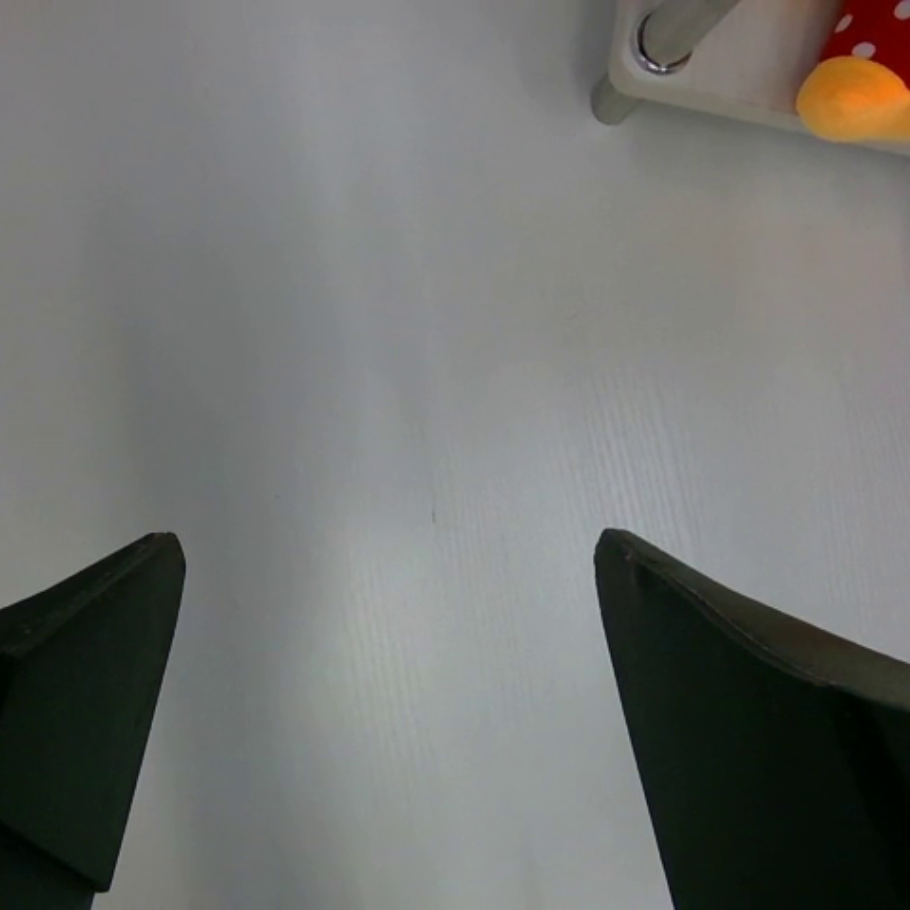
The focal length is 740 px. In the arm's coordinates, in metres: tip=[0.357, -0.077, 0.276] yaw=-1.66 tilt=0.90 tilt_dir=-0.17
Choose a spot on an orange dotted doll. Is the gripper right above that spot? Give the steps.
Orange dotted doll: pixel (895, 74)
Spot straight below the gripper: (347, 501)
Offset right in the image: about 0.231 m
Offset up in the image: about 0.184 m
Image right, in the arm's axes = (cos(yaw), sin(yaw)) = (cos(-1.66), sin(-1.66)) = (-0.089, -0.996)
Image up, in the arm's axes = (-sin(yaw), cos(yaw)) = (0.996, -0.089)
Move = offset right * image right + offset up * image up = 0.231 * (-0.089, -0.996) + 0.184 * (0.996, -0.089) = (0.163, -0.246) m
New position = tip + move = (0.357, -0.077) + (0.163, -0.246) = (0.520, -0.323) m
Length of the move = sqrt(0.163^2 + (-0.246)^2) = 0.295 m
Lined up (within 0.02 m)? 0.295 >= 0.02, so no
